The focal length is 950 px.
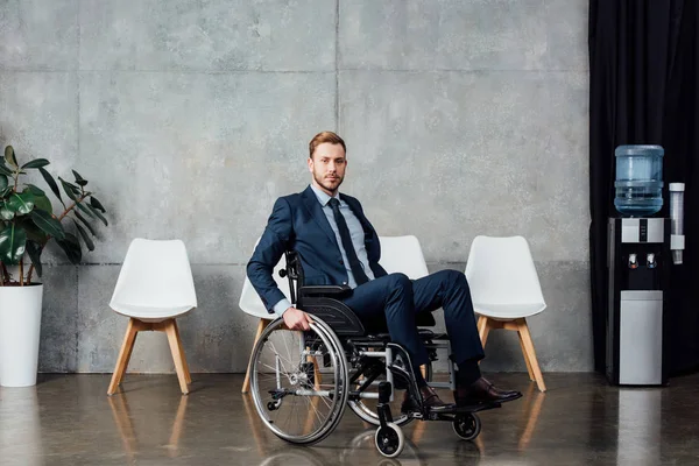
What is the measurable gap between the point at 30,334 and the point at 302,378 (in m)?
2.34

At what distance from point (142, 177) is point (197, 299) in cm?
83

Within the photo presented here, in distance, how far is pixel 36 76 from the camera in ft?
19.2

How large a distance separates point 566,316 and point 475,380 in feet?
8.03

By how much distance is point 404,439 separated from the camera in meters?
3.89

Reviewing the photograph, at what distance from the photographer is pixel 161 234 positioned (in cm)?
587

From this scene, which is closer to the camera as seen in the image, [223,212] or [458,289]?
[458,289]

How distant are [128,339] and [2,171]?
46.6 inches

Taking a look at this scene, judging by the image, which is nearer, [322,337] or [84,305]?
[322,337]

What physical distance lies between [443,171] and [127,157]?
6.37 feet

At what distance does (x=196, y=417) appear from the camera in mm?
4422

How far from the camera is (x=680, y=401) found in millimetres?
4859

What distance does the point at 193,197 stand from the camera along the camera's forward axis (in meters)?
5.87

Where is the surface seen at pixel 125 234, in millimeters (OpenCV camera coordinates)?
(-1381, 11, 5871)

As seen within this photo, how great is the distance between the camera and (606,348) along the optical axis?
555 cm

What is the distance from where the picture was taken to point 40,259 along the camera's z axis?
5715 millimetres

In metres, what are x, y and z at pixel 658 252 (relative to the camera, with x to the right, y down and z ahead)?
(1.72, 0.11, 5.32)

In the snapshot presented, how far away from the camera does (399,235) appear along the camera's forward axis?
19.3 ft

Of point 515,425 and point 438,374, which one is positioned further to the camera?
point 438,374

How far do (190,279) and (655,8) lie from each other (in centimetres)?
318

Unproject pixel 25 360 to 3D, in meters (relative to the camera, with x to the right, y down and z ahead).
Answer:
(-1.84, 0.72, 5.39)
